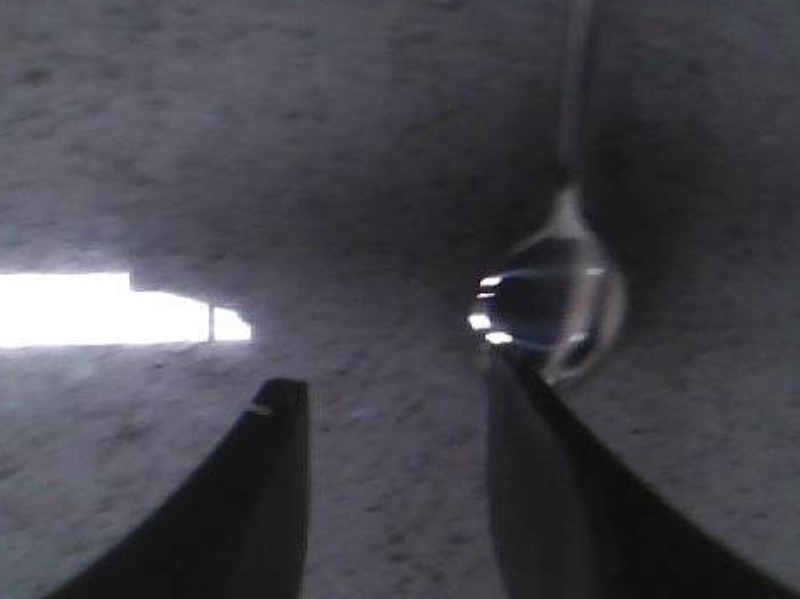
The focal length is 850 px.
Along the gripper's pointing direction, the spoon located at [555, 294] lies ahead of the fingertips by 0.096 m.
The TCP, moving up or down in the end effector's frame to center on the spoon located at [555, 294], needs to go 0.026 m down.
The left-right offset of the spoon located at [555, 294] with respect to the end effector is 0.039 m right.
